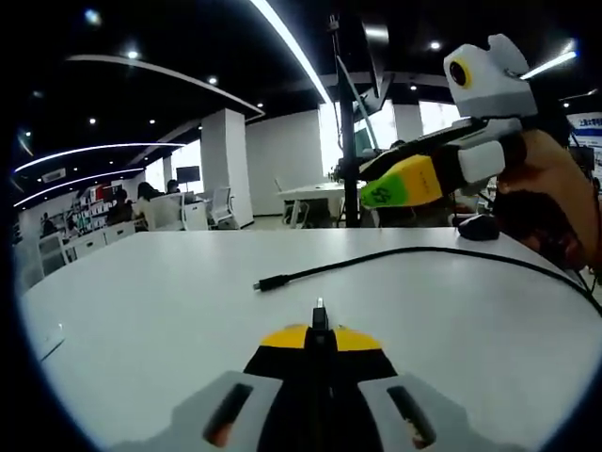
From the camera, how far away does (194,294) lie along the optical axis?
181 millimetres

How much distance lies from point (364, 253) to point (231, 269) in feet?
0.588

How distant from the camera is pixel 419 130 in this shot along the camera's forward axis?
11.708 feet

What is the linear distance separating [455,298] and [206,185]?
14.691ft

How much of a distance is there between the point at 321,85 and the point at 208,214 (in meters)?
2.775

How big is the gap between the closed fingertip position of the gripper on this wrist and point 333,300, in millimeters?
48

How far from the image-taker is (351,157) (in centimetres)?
50.9

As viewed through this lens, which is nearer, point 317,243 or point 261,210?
point 317,243

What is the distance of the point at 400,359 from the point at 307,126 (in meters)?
4.820

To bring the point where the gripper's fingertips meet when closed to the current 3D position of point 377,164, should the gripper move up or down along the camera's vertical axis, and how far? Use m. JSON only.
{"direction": "up", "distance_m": 0.110}

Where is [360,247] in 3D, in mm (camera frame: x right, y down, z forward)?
(65, 23, 288)

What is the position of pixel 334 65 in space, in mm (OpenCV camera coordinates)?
(296, -2800, 2474)

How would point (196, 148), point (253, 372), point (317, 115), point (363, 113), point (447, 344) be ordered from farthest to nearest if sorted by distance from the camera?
point (196, 148) > point (317, 115) > point (363, 113) > point (447, 344) > point (253, 372)

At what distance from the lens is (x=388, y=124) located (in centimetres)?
370.9

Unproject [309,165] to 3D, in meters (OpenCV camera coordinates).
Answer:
(-0.159, -1.523, 4.409)

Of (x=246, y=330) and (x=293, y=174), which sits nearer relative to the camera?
(x=246, y=330)

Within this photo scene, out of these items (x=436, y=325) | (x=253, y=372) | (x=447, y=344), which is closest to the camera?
(x=253, y=372)

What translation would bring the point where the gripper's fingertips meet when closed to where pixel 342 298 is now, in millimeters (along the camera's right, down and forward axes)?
(26, 9, 46)

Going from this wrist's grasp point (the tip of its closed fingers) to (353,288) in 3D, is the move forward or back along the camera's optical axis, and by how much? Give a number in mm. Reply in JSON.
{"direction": "forward", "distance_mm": 59}

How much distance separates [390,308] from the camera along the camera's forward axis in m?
0.146

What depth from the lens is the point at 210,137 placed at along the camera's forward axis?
3.359 m

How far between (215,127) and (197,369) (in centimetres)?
433.7

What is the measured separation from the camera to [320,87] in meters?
2.721

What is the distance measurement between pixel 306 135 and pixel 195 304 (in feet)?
15.414

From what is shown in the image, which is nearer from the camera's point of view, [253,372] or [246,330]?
[253,372]

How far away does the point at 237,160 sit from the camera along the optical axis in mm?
3682

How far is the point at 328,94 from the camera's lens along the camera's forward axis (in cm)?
324.0
